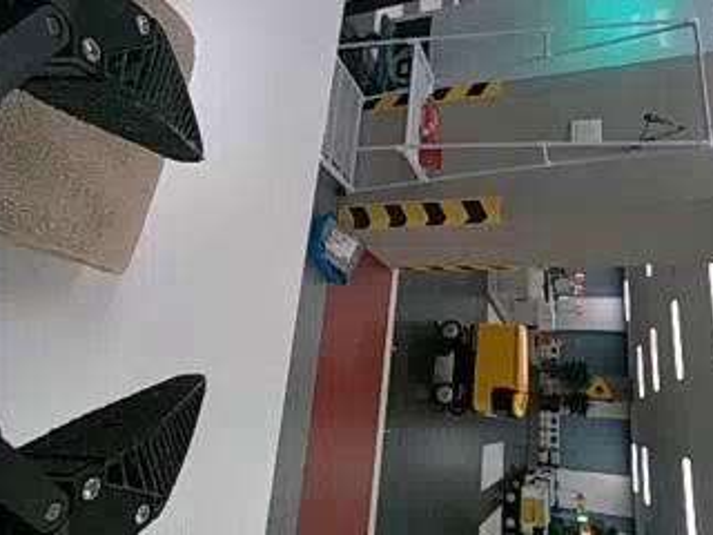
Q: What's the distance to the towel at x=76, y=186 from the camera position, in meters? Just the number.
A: 0.26
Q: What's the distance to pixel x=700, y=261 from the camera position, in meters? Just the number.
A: 2.38
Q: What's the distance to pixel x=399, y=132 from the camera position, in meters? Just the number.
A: 2.48
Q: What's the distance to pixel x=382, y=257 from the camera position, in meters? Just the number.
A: 2.90
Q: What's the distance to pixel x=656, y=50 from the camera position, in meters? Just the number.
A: 2.04
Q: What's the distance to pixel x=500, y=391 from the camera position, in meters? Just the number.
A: 3.78
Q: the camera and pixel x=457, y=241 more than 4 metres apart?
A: No
